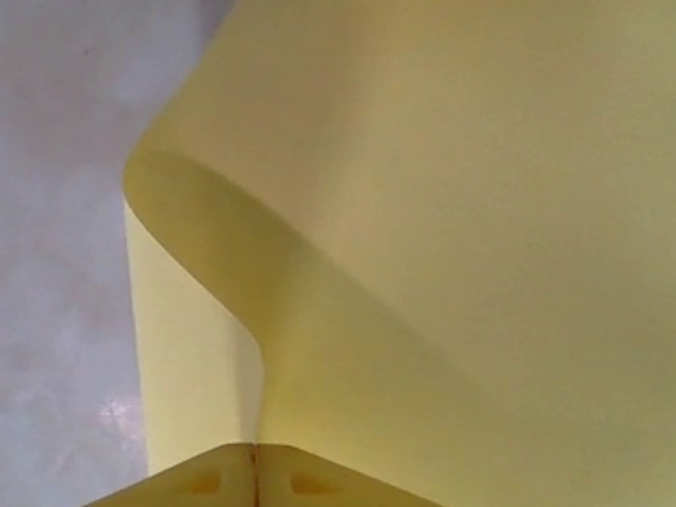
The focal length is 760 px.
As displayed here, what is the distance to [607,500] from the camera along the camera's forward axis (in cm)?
10.4

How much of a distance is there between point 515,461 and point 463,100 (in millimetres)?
51

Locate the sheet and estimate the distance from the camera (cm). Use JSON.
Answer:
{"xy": [498, 231], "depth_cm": 11.0}

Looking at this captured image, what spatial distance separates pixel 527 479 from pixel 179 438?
0.177ft

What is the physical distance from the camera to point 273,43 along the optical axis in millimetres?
126

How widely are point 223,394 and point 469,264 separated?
0.044 m

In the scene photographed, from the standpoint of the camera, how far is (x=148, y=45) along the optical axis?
138 mm

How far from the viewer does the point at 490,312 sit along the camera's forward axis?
0.361 feet

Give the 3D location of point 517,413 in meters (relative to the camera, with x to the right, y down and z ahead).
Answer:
(0.024, 0.022, 0.108)

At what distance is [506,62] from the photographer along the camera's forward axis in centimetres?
11.2

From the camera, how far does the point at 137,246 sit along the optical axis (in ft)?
0.436

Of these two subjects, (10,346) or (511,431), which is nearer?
(511,431)

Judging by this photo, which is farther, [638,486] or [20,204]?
[20,204]

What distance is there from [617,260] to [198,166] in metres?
0.067

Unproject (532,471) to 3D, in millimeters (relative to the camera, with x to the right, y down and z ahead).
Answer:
(26, 29, 107)

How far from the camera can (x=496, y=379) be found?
10.9cm

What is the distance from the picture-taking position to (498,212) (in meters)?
0.111
